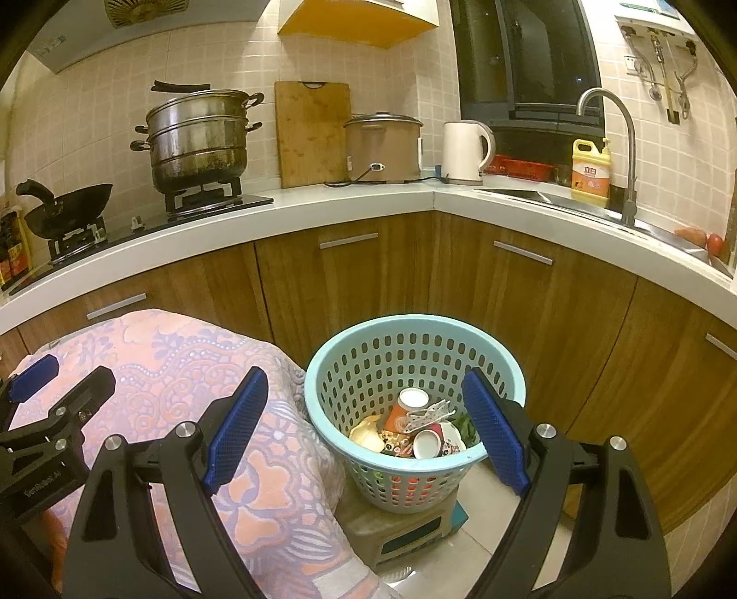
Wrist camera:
### What depth does the camera see the basket @ (507, 369) at?
A. 0.15 meters
B. 0.07 meters
C. 0.32 meters
D. 0.69 meters
C

### Find the depth of the trash @ (415, 429).
A. 0.71 meters
B. 0.40 meters
C. 1.25 meters
B

### Would you say pixel (571, 406) or the small stool @ (406, 530) is farther from the camera?
A. pixel (571, 406)
B. the small stool @ (406, 530)
A

### What depth does the camera see pixel (210, 203) at?
A. 0.61 meters
B. 1.30 meters
A

